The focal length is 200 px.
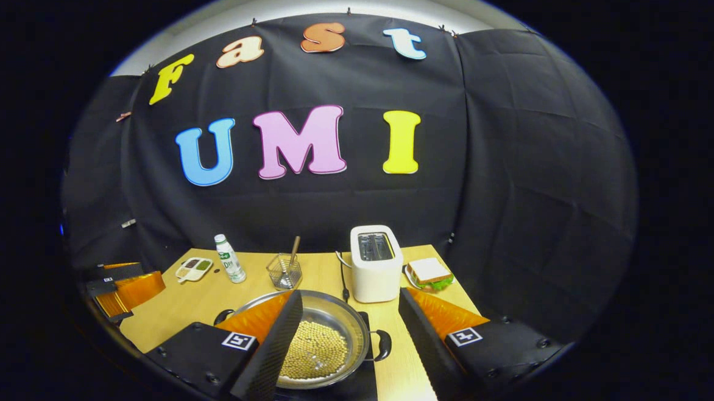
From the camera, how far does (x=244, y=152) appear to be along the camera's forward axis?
740 millimetres

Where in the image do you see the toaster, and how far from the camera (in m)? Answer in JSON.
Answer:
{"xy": [375, 263], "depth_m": 0.433}

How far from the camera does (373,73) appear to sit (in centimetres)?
71.7

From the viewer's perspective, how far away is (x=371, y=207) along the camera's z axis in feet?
2.912

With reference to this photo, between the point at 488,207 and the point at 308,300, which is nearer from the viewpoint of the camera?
the point at 308,300

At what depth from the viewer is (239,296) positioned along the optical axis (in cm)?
47.8

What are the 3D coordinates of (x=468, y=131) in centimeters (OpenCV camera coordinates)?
(56.9, -40.0, 83.0)

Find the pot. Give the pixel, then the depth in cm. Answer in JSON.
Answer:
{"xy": [347, 324], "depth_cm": 31.3}

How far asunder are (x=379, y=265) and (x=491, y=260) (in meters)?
0.707

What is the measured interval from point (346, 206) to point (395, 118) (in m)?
0.499

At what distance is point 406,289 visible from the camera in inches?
5.19

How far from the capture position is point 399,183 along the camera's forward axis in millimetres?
870

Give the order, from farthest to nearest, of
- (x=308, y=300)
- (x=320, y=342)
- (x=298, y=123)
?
1. (x=298, y=123)
2. (x=308, y=300)
3. (x=320, y=342)

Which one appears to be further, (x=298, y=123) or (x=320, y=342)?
(x=298, y=123)

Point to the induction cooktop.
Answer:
(347, 400)

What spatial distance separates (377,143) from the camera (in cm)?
81.0

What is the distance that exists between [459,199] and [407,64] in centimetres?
83.1

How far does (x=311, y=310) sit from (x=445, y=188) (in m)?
0.836

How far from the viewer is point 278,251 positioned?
2.955 ft

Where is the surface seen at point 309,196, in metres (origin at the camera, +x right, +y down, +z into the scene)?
(-0.206, -0.022, 0.842)
